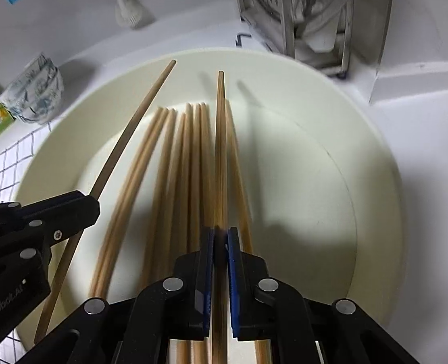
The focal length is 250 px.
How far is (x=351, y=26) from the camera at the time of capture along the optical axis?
20.3cm

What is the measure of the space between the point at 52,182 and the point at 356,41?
359mm

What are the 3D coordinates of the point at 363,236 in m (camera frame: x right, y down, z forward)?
(0.093, 0.037, 0.145)

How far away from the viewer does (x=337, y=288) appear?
14.1 centimetres

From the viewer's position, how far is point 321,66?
25.0cm

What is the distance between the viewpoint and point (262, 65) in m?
0.188

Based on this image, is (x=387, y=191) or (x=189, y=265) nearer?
(x=189, y=265)

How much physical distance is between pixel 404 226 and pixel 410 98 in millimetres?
227

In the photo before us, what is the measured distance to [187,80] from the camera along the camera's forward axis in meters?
0.225

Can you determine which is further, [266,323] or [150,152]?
[150,152]

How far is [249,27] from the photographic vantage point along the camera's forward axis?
0.361 meters

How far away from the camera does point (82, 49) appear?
1.207 feet

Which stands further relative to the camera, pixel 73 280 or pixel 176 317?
pixel 73 280

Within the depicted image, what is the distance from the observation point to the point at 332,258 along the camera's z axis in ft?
0.498

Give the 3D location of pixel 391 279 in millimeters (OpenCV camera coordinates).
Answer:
(82, 48, 94)

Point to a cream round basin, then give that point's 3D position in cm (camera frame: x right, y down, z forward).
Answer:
(338, 98), at (7.9, -5.7, 15.0)

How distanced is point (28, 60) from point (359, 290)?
61.4cm

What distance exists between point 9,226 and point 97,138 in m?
0.167
